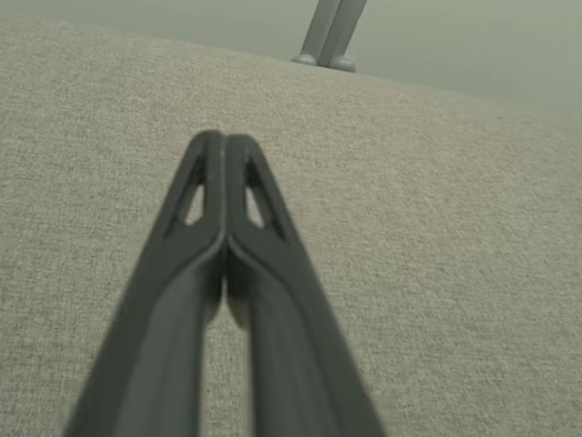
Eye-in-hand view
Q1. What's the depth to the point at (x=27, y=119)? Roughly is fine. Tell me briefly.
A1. Approximately 287 mm.

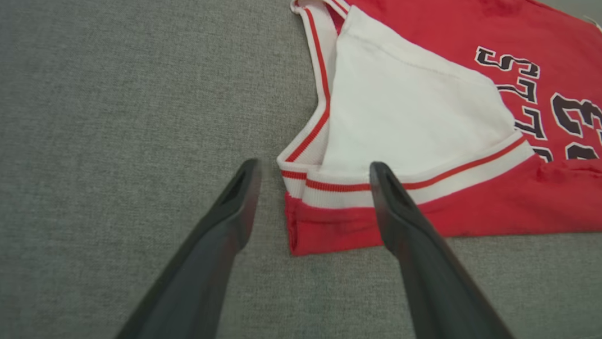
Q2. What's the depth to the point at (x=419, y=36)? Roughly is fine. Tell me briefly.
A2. Approximately 189 mm.

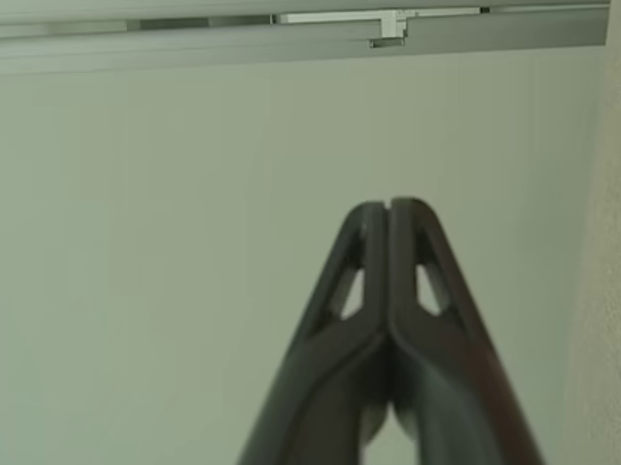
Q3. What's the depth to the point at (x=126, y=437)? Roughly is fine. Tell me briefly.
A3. Approximately 897 mm.

